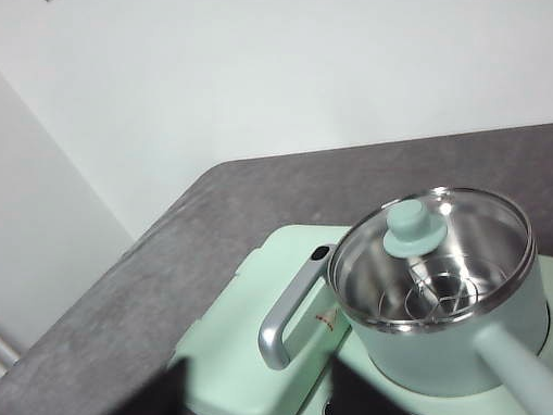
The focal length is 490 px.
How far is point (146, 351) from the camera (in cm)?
72.4
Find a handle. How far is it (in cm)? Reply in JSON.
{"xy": [272, 347], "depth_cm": 43.5}
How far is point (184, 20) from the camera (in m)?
0.909
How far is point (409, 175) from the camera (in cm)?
73.4
